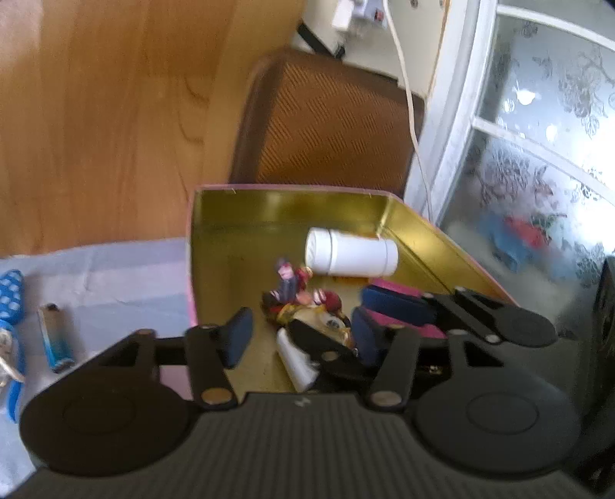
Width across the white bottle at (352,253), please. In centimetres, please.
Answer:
Approximately 4.9 cm.
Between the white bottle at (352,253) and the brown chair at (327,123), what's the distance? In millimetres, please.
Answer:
193 mm or so.
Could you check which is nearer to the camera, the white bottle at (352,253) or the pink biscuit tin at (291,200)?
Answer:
The white bottle is nearer the lens.
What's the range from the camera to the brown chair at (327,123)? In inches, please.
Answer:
Approximately 14.9 in.
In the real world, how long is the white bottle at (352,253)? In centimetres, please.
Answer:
11.3 cm or so.
